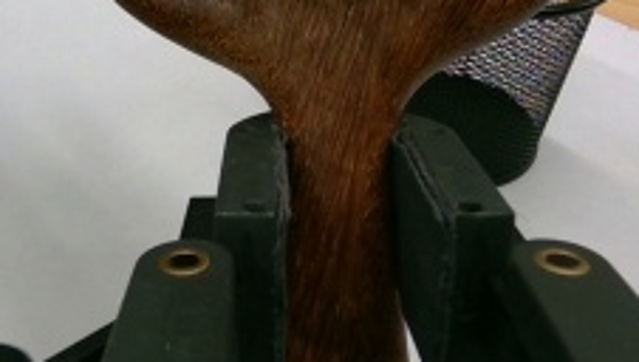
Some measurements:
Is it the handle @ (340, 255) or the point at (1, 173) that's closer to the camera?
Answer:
handle @ (340, 255)
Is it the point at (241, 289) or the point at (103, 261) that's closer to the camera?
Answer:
point at (241, 289)
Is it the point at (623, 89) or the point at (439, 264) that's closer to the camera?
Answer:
point at (439, 264)
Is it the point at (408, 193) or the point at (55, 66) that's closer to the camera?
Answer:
point at (408, 193)
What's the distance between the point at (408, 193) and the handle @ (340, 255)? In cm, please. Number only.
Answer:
1.2
